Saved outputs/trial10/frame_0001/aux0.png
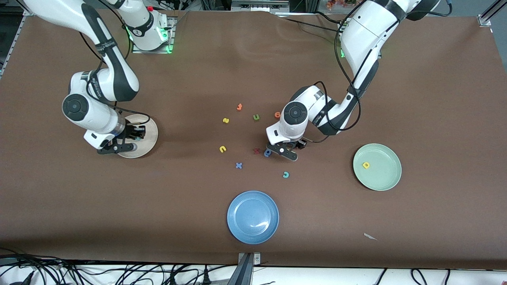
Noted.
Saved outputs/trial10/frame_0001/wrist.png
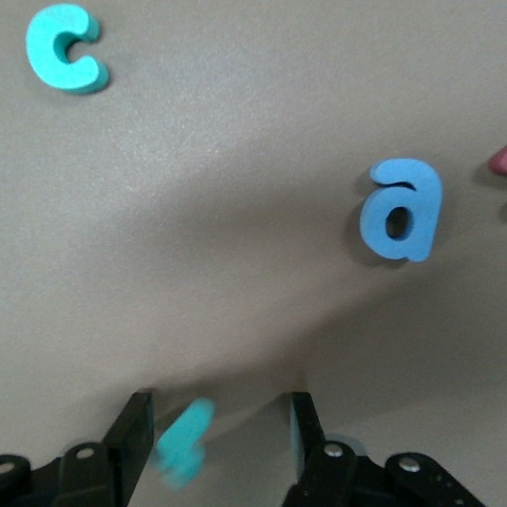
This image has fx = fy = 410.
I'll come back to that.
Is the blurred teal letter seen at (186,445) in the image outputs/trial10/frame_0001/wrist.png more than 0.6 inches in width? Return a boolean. True
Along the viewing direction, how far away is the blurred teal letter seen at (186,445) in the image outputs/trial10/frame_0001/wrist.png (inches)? Approx. 5.7 inches.
